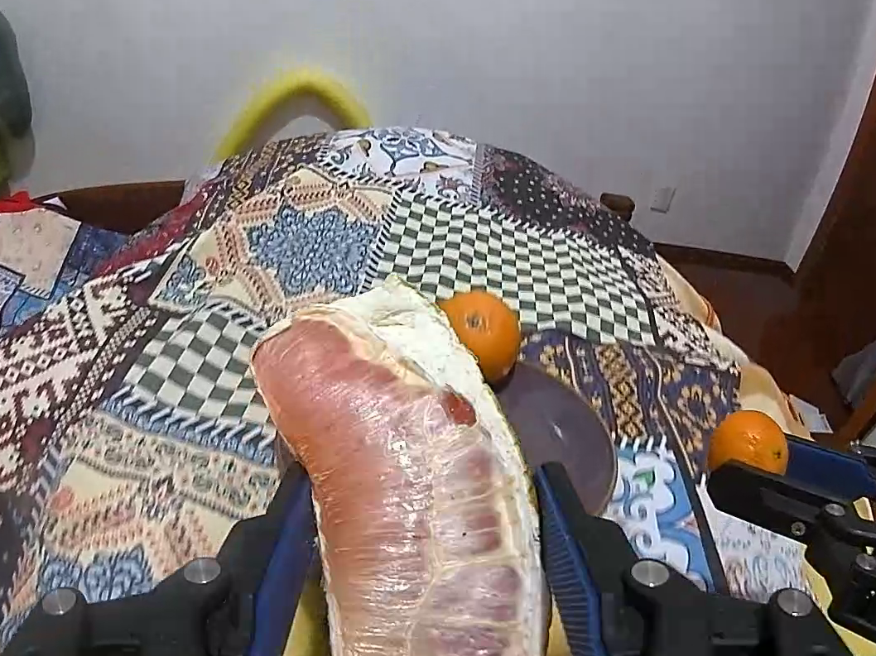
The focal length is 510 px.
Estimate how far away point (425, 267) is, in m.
0.47
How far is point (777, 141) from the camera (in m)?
1.54
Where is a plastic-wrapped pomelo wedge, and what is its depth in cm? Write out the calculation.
Position in the image: (393, 423)
Edges: (320, 543), (531, 491)
Apparent span = sqrt((531 - 320)^2 + (543 - 491)^2) = 217 px
Physical span: about 4.7 cm
Distance from the camera = focal length * physical span / apparent span = 510 * 4.7 / 217 = 11.0 cm
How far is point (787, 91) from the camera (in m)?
1.39
